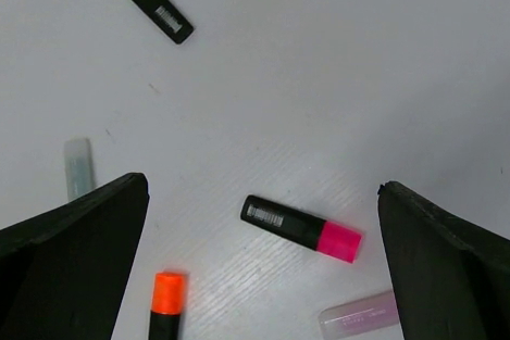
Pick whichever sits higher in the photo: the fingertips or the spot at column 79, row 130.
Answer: In the photo, the spot at column 79, row 130 appears higher than the fingertips.
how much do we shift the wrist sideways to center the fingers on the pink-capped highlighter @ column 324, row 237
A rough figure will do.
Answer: Best guess: 4 centimeters right.
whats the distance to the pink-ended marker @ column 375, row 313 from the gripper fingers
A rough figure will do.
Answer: roughly 25 centimeters
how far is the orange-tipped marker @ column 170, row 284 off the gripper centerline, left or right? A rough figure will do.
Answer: It's 9 centimeters left.
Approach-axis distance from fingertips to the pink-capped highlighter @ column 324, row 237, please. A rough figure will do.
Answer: I'd say 8 centimeters.
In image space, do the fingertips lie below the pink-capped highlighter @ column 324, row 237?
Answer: No.
